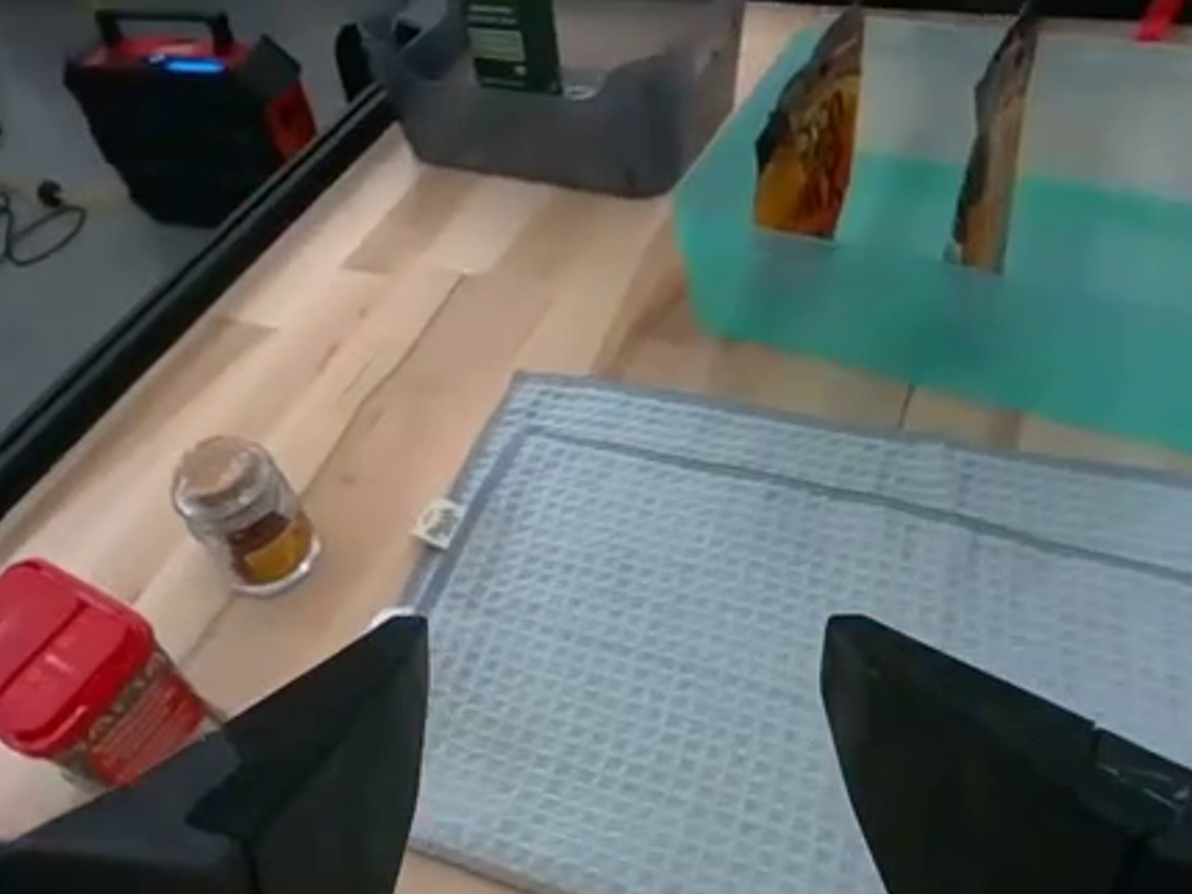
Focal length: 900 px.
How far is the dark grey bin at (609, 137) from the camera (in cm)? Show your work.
Real size ≈ 19.6 cm
Edge pixels: (390, 91), (732, 91)
Size in the image = 732 - 390 = 342 px
Distance from the camera = focal length × real size / size in the image = 900 × 19.6 / 342 = 51.6 cm
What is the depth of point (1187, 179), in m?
0.430
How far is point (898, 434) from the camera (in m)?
0.365
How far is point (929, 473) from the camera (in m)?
0.350
